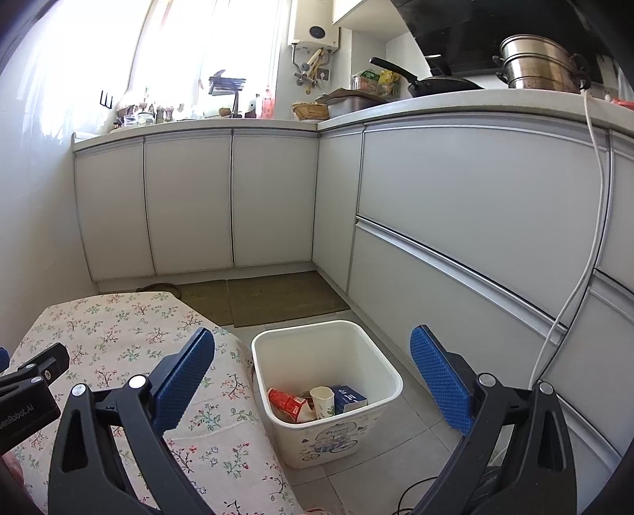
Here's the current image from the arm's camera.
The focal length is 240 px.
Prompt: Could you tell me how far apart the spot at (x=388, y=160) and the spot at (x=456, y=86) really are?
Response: 39.8 cm

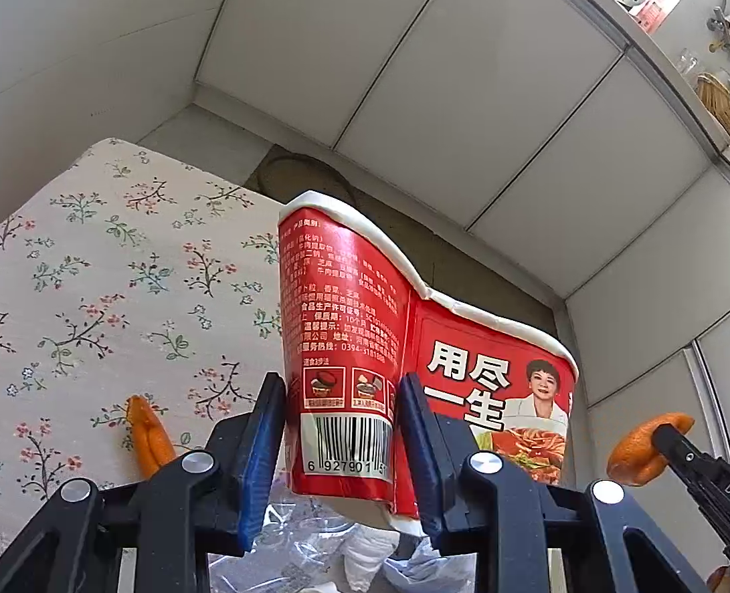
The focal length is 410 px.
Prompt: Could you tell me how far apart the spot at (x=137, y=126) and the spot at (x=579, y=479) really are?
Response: 131.1 cm

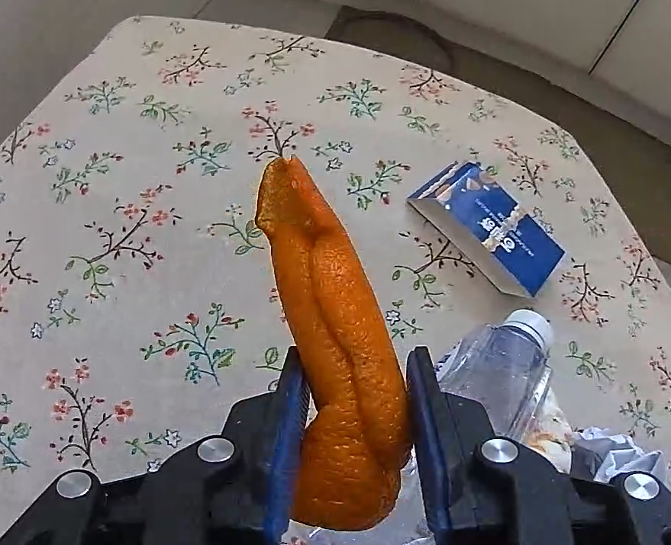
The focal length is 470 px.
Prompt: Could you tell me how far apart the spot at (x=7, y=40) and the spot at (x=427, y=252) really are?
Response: 49.0 cm

